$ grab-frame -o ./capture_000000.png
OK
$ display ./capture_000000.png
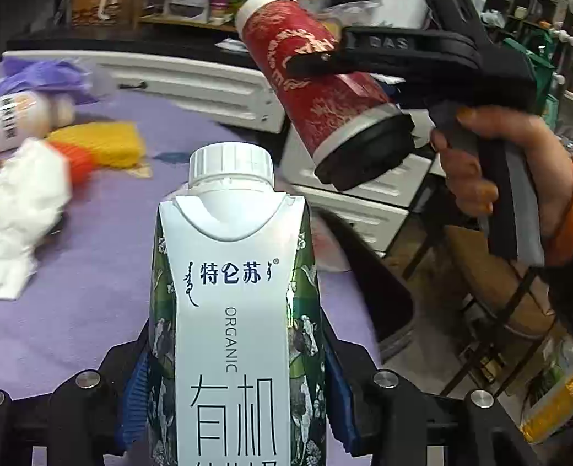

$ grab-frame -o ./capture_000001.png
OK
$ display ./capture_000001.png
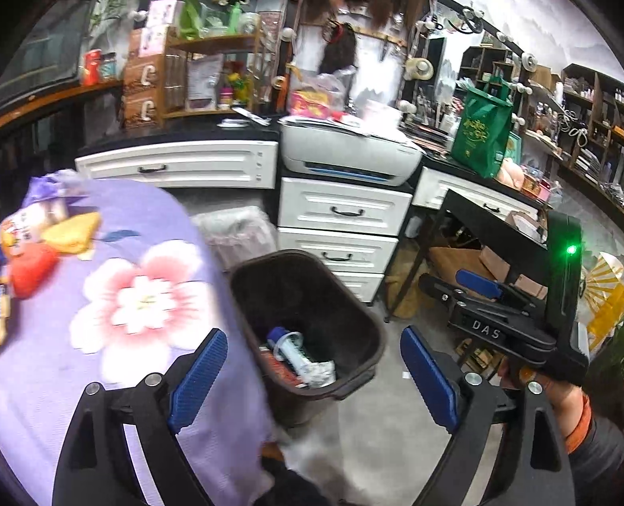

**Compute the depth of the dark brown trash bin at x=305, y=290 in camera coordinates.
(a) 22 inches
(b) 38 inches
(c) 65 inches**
a

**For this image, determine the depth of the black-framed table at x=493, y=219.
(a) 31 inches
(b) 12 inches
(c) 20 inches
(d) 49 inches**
c

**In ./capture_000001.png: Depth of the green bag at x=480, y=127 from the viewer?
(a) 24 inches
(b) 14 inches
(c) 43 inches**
a

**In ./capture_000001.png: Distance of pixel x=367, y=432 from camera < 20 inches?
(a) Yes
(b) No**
b

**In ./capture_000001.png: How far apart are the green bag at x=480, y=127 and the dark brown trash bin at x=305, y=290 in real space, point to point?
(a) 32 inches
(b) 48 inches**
a

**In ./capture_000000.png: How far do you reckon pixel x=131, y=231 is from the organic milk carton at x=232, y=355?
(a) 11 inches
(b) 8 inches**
b

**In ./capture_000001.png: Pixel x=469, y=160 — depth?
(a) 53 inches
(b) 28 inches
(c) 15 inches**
b

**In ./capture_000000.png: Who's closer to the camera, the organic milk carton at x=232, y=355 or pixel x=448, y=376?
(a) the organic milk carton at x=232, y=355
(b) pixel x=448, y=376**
a

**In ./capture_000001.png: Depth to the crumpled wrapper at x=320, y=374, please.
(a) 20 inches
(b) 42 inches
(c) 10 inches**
a

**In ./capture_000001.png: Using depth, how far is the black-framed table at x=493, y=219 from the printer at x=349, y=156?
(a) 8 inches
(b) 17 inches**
b

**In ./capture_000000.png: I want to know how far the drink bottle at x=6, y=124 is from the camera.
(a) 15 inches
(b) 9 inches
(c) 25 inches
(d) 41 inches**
b

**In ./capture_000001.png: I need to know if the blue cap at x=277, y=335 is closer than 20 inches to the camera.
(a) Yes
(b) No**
b

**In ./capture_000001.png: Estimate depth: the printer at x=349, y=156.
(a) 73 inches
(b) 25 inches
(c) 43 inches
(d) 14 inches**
b

